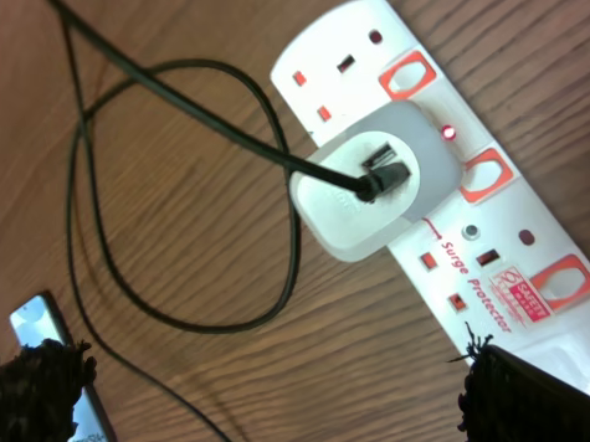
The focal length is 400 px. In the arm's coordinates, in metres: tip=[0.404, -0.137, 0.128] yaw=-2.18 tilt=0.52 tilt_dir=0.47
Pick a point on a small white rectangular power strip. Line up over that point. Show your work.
Small white rectangular power strip: pixel (503, 276)
Where the gripper would land: (386, 249)
Error right in the picture: about 0.051 m
Error up in the picture: about -0.005 m
Picture right, in the arm's axes = (cos(yaw), sin(yaw)) = (cos(-2.18), sin(-2.18)) = (-0.572, -0.820)
Picture up, in the arm's axes = (-sin(yaw), cos(yaw)) = (0.820, -0.572)
Move = error right * picture right + error up * picture up = 0.051 * (-0.572, -0.820) + (-0.005) * (0.820, -0.572) = (-0.033, -0.039) m
Goal = tip + move = (0.404, -0.137) + (-0.033, -0.039) = (0.371, -0.176) m
Length of the move = sqrt((-0.033)^2 + (-0.039)^2) = 0.051 m
Lined up before moving (within 0.02 m)? 0.051 >= 0.02, so no
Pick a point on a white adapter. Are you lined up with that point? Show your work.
White adapter: pixel (354, 226)
Where the gripper would land: (386, 249)
Error right in the picture: about -0.008 m
Error up in the picture: about 0.016 m
Picture right, in the arm's axes = (cos(yaw), sin(yaw)) = (cos(-2.18), sin(-2.18)) = (-0.572, -0.820)
Picture up, in the arm's axes = (-sin(yaw), cos(yaw)) = (0.820, -0.572)
Move = error right * picture right + error up * picture up = -0.008 * (-0.572, -0.820) + 0.016 * (0.820, -0.572) = (0.018, -0.003) m
Goal = tip + move = (0.404, -0.137) + (0.018, -0.003) = (0.422, -0.140) m
Length of the move = sqrt(0.018^2 + (-0.003)^2) = 0.018 m
Lined up (within 0.02 m)? 0.018 < 0.02, so yes
